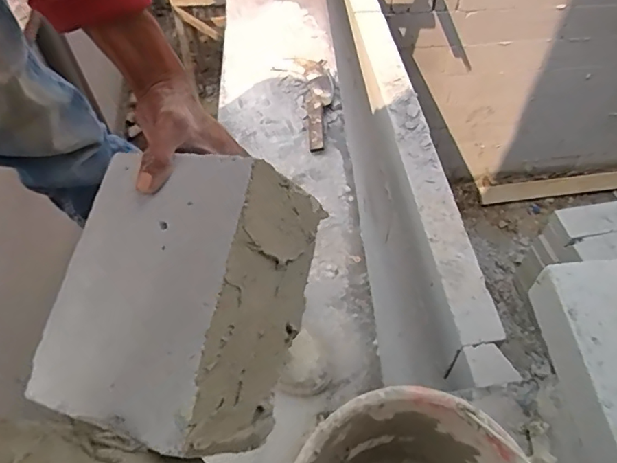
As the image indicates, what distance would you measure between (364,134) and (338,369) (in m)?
0.97

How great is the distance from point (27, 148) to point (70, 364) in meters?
0.24

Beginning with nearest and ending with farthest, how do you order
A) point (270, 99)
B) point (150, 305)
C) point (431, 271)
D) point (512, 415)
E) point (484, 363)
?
point (150, 305), point (512, 415), point (484, 363), point (431, 271), point (270, 99)

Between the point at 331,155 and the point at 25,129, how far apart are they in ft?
2.29

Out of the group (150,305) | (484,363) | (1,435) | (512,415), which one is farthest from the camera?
(484,363)

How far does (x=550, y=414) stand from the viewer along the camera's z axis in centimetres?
73.1

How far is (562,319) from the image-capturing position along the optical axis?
73.2cm

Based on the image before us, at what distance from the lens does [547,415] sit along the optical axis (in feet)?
2.40

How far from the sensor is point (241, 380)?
35.1 centimetres

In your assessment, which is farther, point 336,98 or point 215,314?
point 336,98

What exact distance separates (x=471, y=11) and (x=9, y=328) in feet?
7.59

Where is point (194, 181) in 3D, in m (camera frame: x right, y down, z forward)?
(-0.083, -0.038, 0.380)

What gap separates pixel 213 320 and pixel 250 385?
2.40 inches

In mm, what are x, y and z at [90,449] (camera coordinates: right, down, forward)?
(-127, 129, 321)

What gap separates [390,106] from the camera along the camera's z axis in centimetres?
136.0

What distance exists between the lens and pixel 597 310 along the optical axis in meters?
0.71

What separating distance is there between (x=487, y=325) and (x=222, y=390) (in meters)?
0.76

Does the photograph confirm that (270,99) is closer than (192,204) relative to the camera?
No

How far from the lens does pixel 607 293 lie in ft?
2.37

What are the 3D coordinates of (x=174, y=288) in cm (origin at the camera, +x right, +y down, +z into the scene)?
(-8.9, 3.8, 35.3)

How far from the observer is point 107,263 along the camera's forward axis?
0.39 meters

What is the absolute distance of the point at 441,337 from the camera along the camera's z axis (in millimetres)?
1053

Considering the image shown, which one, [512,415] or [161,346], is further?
[512,415]
